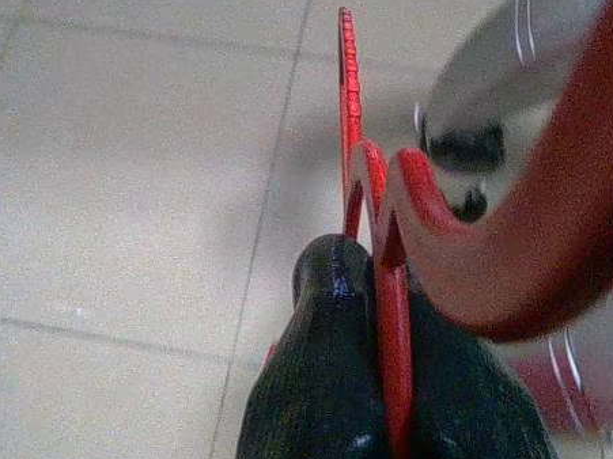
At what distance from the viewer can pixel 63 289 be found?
846 mm

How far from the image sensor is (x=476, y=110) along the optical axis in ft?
1.776

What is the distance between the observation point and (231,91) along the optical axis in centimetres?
91.4

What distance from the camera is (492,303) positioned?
0.054m

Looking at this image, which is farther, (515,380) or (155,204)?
(155,204)

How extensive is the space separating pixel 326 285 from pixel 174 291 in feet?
2.592

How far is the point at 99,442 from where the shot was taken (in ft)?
2.589

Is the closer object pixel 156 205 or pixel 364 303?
pixel 364 303

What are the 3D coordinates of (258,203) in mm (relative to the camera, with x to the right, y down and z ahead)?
(-74, -40, 863)

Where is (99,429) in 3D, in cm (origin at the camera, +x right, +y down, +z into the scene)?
(-28.9, 28.0, 79.4)

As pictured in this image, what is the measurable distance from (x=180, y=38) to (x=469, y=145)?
0.567m

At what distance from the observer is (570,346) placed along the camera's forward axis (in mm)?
347

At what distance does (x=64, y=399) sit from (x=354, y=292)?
2.766ft

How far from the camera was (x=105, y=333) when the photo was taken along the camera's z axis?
0.827 m

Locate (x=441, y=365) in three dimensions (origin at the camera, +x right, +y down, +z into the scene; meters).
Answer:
(0.016, 0.016, 0.064)

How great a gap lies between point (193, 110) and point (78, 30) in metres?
0.268

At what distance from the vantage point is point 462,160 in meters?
0.653

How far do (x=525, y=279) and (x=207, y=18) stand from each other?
0.994m

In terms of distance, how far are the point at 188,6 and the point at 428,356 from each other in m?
1.009

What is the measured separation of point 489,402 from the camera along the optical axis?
61 mm

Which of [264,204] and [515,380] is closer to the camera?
[515,380]
